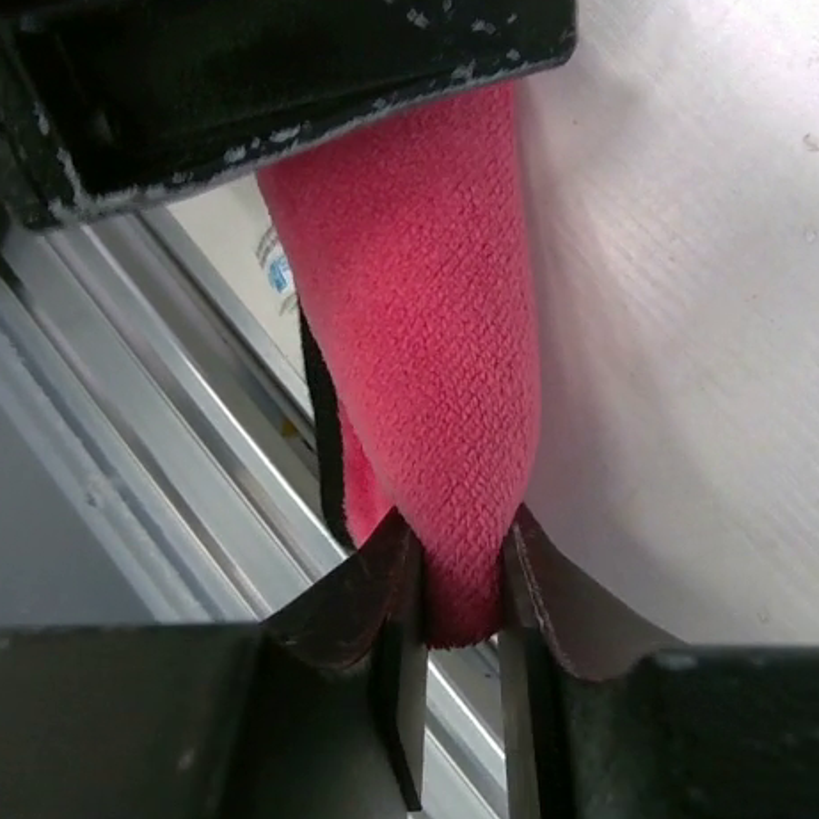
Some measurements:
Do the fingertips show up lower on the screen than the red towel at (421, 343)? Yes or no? Yes.
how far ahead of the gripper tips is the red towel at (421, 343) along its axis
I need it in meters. About 0.009m.
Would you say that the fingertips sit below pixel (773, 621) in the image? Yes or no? No.
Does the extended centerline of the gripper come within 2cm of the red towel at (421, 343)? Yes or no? No.
